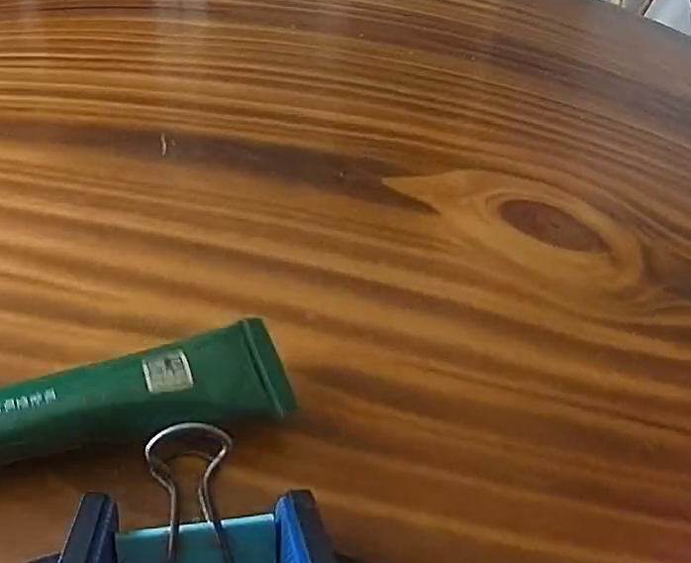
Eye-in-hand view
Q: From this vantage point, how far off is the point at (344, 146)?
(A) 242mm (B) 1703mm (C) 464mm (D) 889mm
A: A
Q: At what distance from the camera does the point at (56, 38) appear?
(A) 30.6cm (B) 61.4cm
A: A
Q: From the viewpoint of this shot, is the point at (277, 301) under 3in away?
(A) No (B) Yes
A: A
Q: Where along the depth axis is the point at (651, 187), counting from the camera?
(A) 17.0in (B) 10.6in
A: B
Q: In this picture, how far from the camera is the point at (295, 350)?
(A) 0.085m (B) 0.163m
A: B
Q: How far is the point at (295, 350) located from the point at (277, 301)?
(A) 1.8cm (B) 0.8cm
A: A
